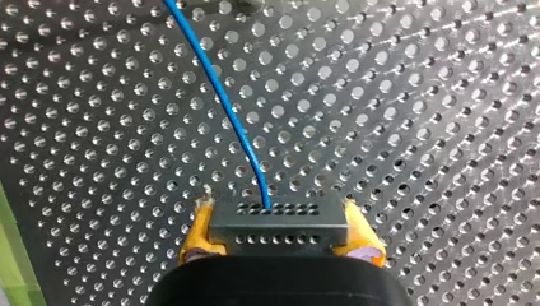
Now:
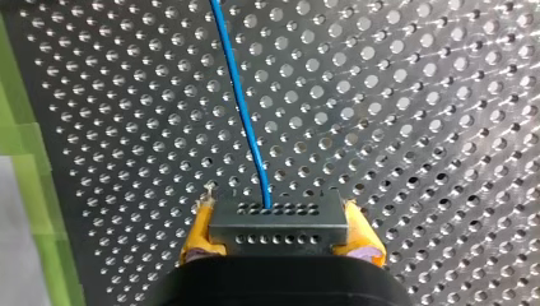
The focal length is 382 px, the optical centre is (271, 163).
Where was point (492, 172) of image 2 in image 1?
[479, 176]
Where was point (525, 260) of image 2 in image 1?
[513, 257]
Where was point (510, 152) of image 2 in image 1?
[495, 156]
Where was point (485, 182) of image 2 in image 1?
[472, 186]
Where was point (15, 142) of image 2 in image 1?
out of view
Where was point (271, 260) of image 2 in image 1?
on the gripper
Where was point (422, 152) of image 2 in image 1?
[410, 161]
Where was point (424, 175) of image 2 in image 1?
[414, 182]
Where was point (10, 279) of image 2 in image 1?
out of view
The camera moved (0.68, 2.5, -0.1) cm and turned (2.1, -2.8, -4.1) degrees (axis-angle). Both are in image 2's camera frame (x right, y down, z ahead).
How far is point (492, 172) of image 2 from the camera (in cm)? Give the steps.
Match in image 1: (479, 176)
Lens distortion: small
Without the rotation = (479, 176) rotated by (-2.1, 2.8, 4.1) degrees = (502, 207)
Parallax in y = 207 − 172 = 35 px
Pixels from centre = 207 − 163 = 44 px
Depth = (focal length × move down − pixels from centre × move ahead) ÷ parallax = (382 × 2.5 − 44 × (-0.1)) ÷ 35 = (955 − (-4.4)) ÷ 35 = 959.4 ÷ 35 = 27.4 cm
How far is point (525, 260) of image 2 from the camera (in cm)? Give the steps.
Match in image 1: (513, 257)
Lens distortion: small
Without the rotation = (513, 257) rotated by (-2.1, 2.8, 4.1) degrees = (535, 294)
Parallax in y = 294 − 260 = 34 px
Pixels from centre = 294 − 163 = 131 px
Depth = (focal length × move down − pixels from centre × move ahead) ÷ parallax = (382 × 2.5 − 131 × (-0.1)) ÷ 34 = (955 − (-13.1)) ÷ 34 = 968.1 ÷ 34 = 28.5 cm
